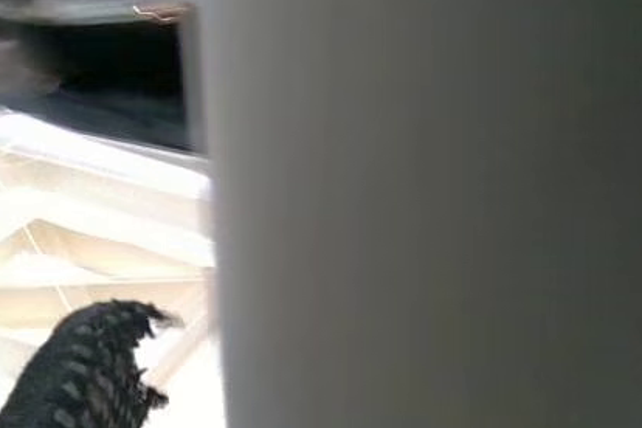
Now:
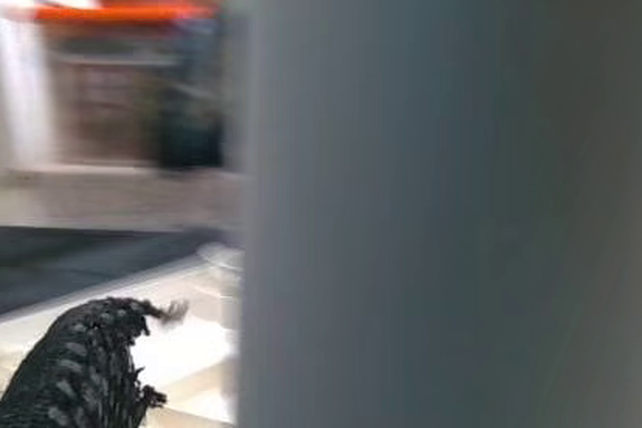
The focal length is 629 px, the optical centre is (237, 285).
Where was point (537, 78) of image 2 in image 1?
out of view
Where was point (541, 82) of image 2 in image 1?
out of view
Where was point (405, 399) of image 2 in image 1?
out of view
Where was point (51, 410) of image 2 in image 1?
on the gripper
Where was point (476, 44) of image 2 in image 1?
out of view
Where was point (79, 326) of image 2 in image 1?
on the gripper
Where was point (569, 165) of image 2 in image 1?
out of view
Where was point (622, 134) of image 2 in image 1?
out of view
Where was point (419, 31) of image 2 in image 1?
out of view
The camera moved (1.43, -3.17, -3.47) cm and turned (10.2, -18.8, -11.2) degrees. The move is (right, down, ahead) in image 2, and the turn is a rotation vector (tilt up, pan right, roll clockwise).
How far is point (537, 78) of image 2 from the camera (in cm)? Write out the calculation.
Same point in image 1: out of view, so can't triangulate
Depth ≈ 4.8 cm
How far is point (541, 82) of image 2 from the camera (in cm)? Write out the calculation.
Same point in image 1: out of view, so can't triangulate
Depth ≈ 4.8 cm
